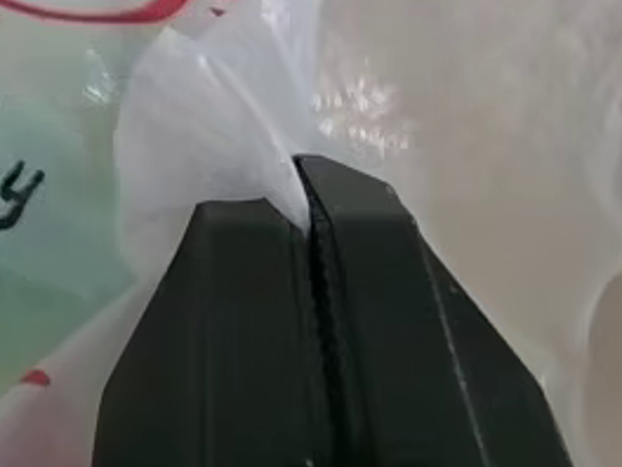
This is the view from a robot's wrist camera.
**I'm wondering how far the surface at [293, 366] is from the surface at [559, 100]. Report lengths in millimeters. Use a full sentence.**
The distance separating the surface at [559, 100] and the surface at [293, 366] is roughly 94 mm.

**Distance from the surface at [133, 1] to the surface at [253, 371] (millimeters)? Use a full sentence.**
From the surface at [253, 371] to the surface at [133, 1] it is 78 mm.

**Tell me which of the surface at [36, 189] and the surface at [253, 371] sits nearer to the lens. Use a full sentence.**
Between the surface at [36, 189] and the surface at [253, 371], the one that comes first in depth is the surface at [253, 371].

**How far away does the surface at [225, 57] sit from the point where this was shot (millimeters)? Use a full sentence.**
The surface at [225, 57] sits 96 mm from the camera.

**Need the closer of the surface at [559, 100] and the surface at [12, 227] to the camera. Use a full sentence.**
The surface at [559, 100] and the surface at [12, 227] differ in depth, and the closer of them is the surface at [12, 227].

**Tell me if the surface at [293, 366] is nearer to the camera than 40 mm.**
No.

